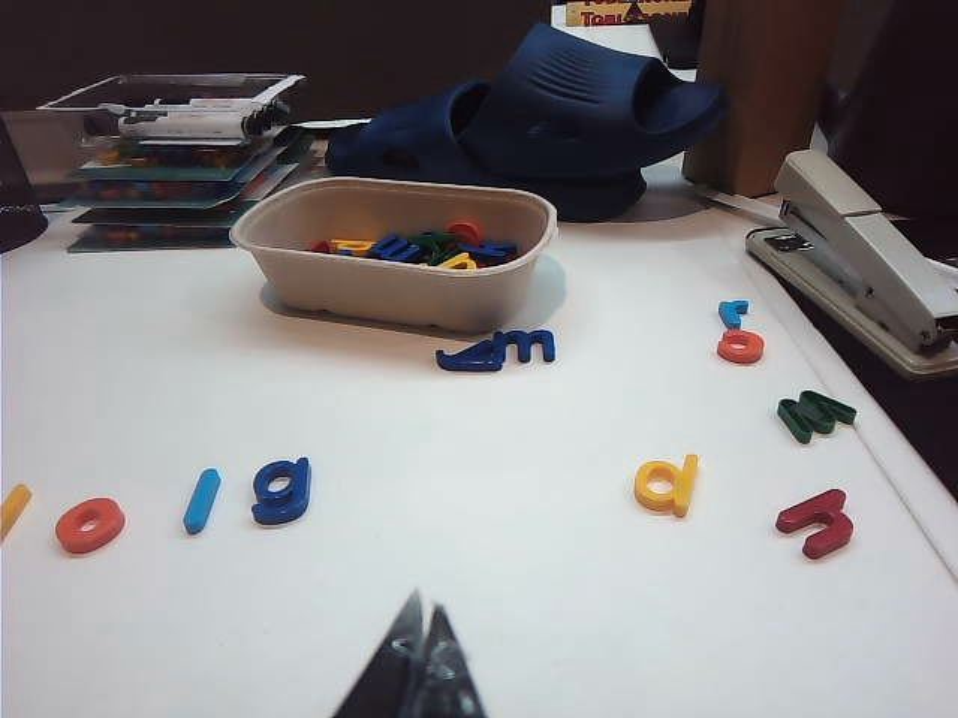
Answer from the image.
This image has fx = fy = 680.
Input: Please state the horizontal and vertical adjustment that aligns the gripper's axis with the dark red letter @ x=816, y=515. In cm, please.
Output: Right by 13.3 cm; down by 10.9 cm.
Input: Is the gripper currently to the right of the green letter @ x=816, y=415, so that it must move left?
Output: No.
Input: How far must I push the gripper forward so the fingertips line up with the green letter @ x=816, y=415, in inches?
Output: 7.6 in.
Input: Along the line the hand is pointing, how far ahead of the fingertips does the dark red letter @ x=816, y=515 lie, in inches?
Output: 5.3 in.
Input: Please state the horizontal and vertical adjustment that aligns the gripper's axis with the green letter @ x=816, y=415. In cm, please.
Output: Right by 15.5 cm; down by 10.3 cm.
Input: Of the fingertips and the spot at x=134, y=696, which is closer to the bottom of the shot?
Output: The spot at x=134, y=696.
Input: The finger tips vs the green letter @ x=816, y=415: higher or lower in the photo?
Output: Lower.
